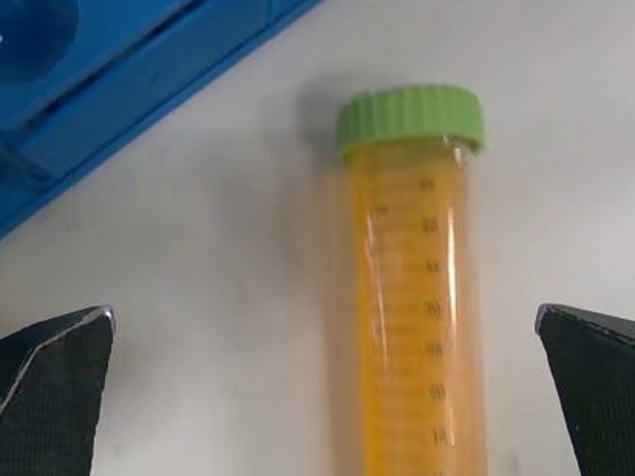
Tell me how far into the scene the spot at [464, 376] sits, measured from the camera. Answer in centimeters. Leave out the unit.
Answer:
14.2
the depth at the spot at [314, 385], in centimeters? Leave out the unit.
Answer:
15.9
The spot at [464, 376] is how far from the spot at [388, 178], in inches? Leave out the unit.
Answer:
1.9
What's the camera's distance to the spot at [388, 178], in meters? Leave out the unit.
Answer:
0.146
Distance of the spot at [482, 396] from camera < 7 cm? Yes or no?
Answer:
no
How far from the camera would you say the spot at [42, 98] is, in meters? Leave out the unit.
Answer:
0.118
